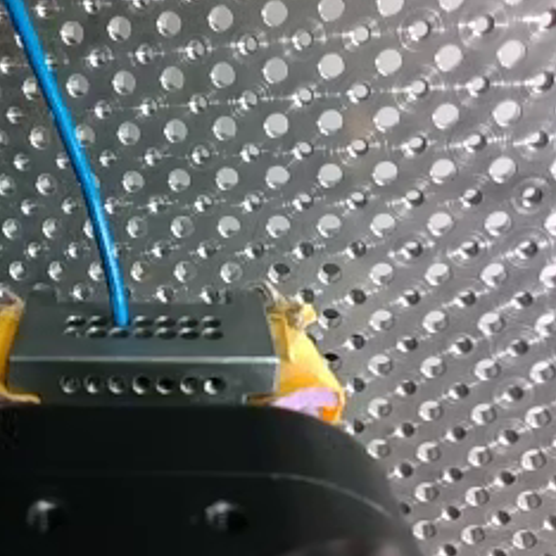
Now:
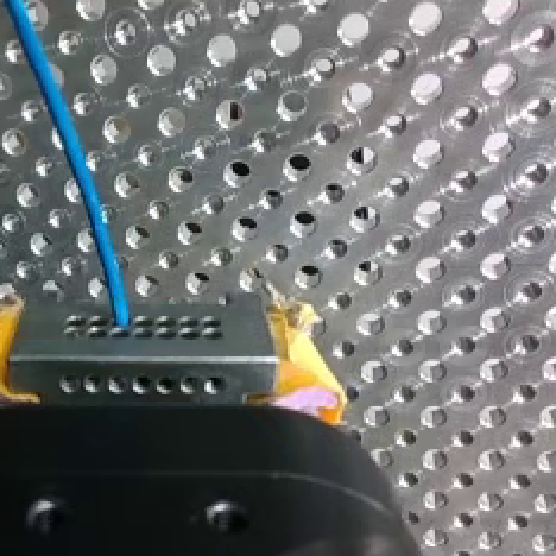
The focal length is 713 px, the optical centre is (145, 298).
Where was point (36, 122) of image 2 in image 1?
hidden
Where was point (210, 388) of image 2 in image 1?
moved
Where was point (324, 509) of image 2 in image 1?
on the gripper
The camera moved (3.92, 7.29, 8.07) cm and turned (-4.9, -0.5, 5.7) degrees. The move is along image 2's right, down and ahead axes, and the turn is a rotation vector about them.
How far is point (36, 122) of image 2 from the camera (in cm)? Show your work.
In image 1: hidden, so can't triangulate
Depth ≈ 25.6 cm
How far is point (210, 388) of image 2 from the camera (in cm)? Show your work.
In image 1: it moved, so can't triangulate
Depth ≈ 11.1 cm
